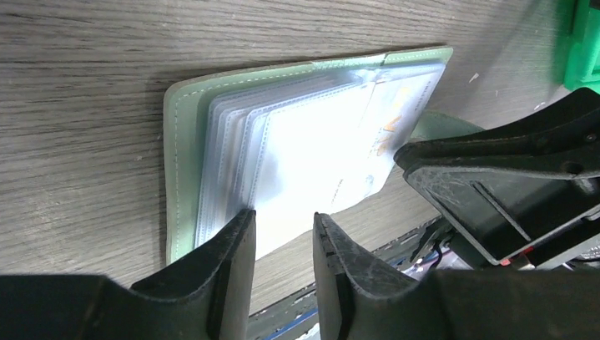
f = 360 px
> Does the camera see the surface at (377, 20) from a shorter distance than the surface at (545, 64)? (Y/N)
Y
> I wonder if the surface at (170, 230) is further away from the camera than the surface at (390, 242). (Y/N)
N
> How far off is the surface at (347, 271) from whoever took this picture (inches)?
3.2in
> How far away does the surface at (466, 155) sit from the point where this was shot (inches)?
8.1in
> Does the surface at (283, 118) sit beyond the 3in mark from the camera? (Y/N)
Y
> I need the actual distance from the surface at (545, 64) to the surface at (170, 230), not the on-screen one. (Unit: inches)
13.8in
